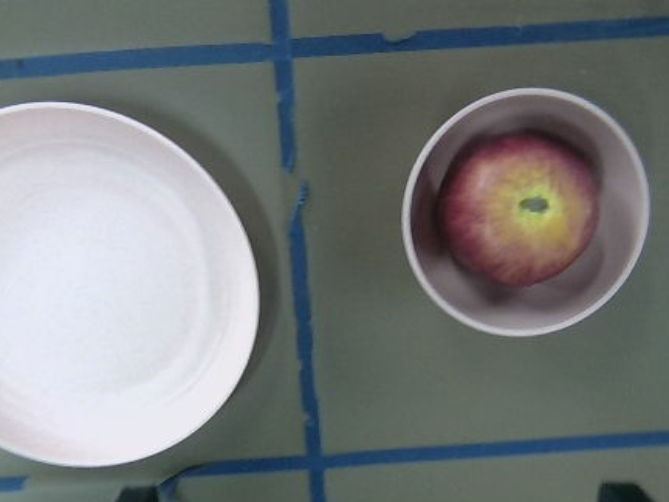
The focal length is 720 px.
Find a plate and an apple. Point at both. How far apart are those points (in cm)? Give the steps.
Plate: pixel (72, 288), depth: about 40.7 cm
Apple: pixel (516, 203), depth: about 33.8 cm
Difference in the image plane: about 23.4 cm
Depth difference = 40.7 - 33.8 = 6.9 cm
Total distance = sqrt(difference in the image plane^2 + depth difference^2) = sqrt(23.4^2 + 6.9^2) = 24.4 cm
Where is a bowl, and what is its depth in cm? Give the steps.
Position in the image: (544, 307)
Edge pixels: (524, 89), (524, 335)
Span in the image = 335 - 89 = 246 px
Physical span: about 11.9 cm
Depth = focal length * physical span / span in the image = 720 * 11.9 / 246 = 34.8 cm
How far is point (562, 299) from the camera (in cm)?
38.1
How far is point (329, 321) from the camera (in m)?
0.420
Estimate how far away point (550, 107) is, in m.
0.350
